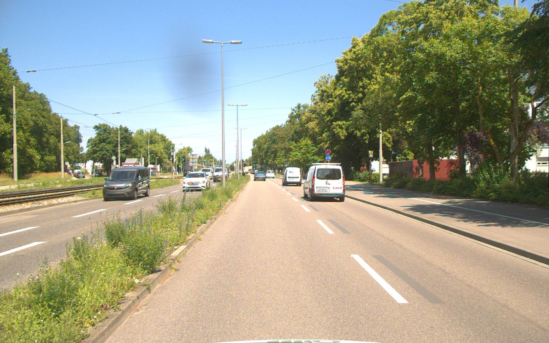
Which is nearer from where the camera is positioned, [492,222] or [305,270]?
[305,270]

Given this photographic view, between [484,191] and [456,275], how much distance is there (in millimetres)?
15303

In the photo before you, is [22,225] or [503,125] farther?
[503,125]

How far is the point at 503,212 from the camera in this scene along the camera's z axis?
47.9 feet

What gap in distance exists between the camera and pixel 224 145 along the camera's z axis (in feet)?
89.5

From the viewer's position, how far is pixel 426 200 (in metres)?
20.9

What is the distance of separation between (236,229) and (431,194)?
15.9 metres

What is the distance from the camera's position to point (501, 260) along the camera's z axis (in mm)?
8087

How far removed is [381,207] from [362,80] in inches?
1614

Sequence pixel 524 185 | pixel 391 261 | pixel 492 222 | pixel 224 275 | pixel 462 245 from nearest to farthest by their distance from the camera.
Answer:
pixel 224 275 < pixel 391 261 < pixel 462 245 < pixel 492 222 < pixel 524 185

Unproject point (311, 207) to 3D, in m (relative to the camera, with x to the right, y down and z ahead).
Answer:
(1.31, 1.51, 18.78)

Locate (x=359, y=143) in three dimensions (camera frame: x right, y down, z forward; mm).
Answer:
(10092, -3007, 57631)

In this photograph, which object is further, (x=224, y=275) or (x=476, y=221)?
(x=476, y=221)

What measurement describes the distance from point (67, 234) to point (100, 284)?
23.5ft

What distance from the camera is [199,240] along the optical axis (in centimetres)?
992

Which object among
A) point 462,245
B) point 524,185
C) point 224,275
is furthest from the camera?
point 524,185

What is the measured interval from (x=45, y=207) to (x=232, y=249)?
15623 millimetres

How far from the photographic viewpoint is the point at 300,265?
748cm

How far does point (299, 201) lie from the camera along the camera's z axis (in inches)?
886

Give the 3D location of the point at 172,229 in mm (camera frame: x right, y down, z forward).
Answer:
(-2083, 1142, 9037)

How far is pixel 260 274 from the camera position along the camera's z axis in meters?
6.81

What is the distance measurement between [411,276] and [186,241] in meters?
4.35

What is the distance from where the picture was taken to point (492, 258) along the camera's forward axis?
27.3 feet
